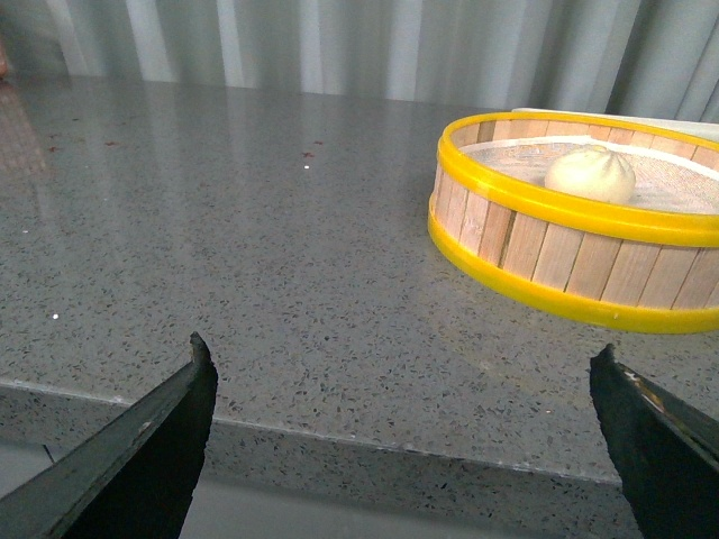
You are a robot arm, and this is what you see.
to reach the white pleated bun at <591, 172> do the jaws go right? yes
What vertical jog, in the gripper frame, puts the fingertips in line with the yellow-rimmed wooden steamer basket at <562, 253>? 3.6 cm down
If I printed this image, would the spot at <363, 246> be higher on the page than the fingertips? yes
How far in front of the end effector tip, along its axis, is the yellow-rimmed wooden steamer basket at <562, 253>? 12.9 cm
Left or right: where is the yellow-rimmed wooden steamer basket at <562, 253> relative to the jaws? right
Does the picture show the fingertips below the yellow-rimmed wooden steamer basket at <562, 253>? yes
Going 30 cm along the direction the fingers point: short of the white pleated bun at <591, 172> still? no
